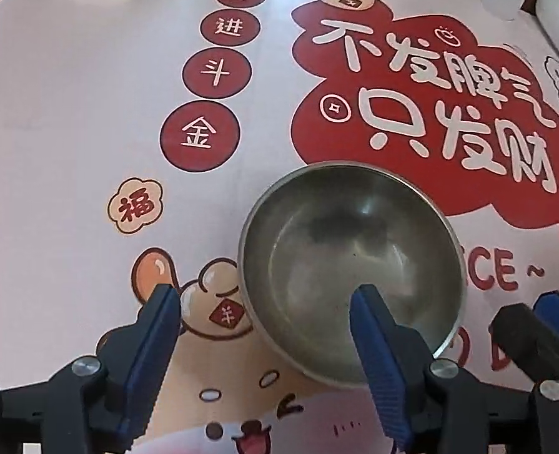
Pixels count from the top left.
[request] Locate the single steel bowl and estimate the distance from the camera (centimeters). Format: JSON
[reply] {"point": [351, 267], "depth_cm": 20}
[request] I want to know how far the pink printed tablecloth @ 14,148 is from the camera. In centimeters, please. No need to be exact. Format: JSON
[reply] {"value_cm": 23}
[request] How far off is the spot at pixel 92,14 from whoever took this picture? In centimeters, please. No need to be exact. Format: JSON
[reply] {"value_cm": 31}
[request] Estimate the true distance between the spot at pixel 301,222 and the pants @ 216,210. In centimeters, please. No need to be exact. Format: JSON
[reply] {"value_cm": null}
